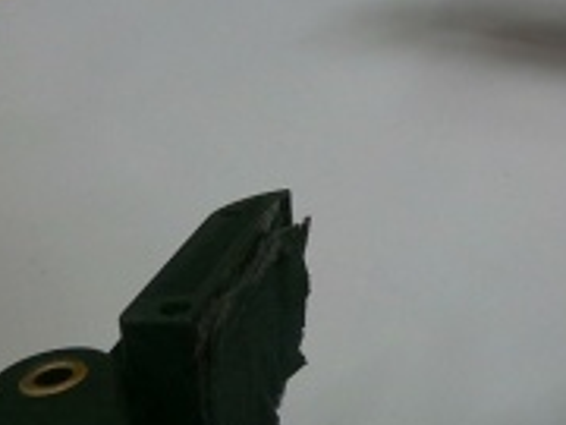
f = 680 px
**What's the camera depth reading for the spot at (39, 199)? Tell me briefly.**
Maybe 28.5 centimetres.

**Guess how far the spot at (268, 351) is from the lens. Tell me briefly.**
9.0 centimetres, roughly.

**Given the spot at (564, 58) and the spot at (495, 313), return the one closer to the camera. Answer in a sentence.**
The spot at (495, 313) is closest.

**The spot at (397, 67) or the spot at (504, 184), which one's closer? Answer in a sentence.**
The spot at (504, 184) is nearer.

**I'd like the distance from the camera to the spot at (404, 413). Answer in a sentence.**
It's 19.1 centimetres away.

